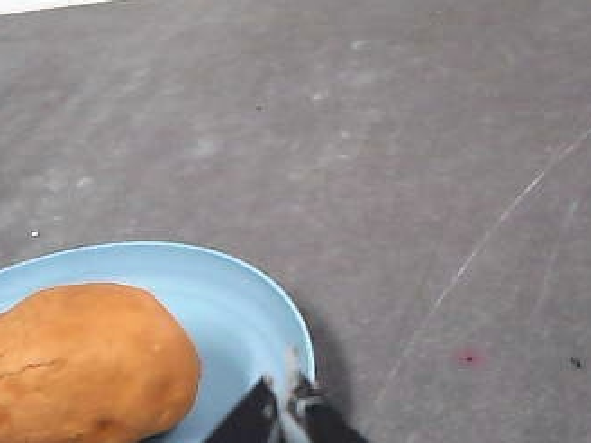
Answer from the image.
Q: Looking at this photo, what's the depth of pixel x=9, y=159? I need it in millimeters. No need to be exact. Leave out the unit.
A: 523
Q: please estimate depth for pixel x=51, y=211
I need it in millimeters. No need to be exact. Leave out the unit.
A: 453
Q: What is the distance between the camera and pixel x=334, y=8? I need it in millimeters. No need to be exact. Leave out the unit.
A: 659
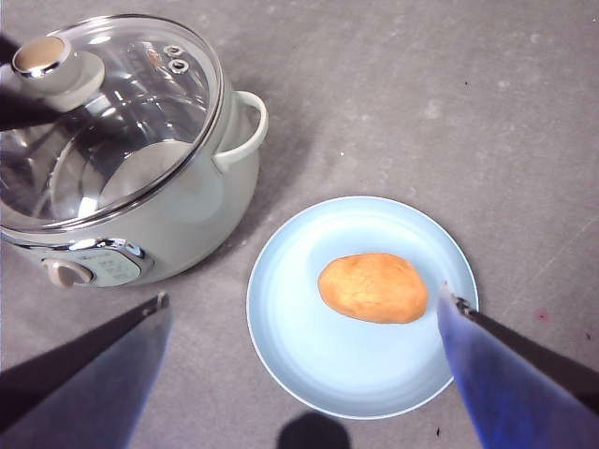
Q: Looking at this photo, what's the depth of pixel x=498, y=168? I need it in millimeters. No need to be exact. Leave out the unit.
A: 431
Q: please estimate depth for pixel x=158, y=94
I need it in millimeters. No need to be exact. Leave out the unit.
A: 449
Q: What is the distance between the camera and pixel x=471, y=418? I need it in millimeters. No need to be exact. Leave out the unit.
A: 83
